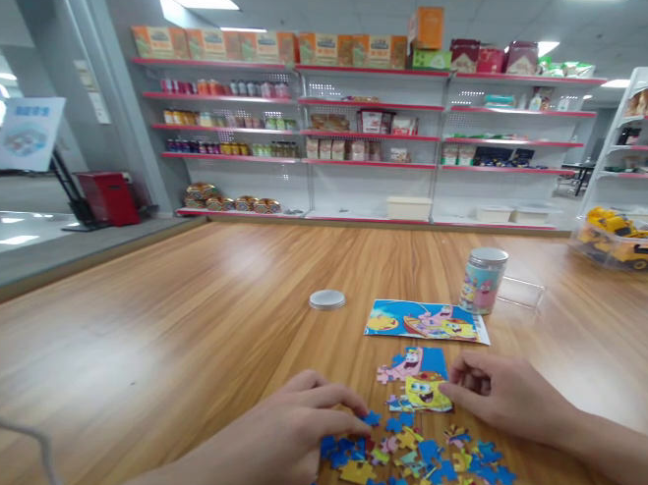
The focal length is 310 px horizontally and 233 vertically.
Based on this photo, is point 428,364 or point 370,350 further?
point 370,350

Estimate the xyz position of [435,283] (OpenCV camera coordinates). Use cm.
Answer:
(20.1, 9.8, 52.4)

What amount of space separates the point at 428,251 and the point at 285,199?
2.698m

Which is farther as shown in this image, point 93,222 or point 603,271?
point 93,222

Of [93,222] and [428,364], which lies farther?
[93,222]

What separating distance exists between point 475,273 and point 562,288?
0.811 ft

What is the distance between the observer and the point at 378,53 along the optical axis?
86.38 inches

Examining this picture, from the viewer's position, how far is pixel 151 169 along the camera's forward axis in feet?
10.516

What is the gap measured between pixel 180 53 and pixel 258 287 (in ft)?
9.722

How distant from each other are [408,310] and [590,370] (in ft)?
0.793

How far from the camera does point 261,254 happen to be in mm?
708

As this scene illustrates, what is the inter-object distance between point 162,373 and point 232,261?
33.4 cm

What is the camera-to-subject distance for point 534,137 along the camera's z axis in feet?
7.389

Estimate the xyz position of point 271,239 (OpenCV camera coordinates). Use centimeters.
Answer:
(-12.0, -0.9, 80.7)

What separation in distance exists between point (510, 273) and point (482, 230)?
30.0 cm

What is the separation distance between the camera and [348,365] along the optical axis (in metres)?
0.346

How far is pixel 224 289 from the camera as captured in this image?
556 millimetres

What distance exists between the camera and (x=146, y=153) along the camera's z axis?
3.101 metres

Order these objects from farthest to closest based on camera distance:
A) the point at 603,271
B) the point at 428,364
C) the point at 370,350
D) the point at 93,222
the point at 93,222, the point at 603,271, the point at 370,350, the point at 428,364

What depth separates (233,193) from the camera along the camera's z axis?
333.5 centimetres

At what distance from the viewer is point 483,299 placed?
40.1 cm

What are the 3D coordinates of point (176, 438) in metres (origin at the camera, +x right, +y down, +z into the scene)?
(-0.119, 0.220, 0.289)

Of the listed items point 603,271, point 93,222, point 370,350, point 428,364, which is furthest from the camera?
point 93,222
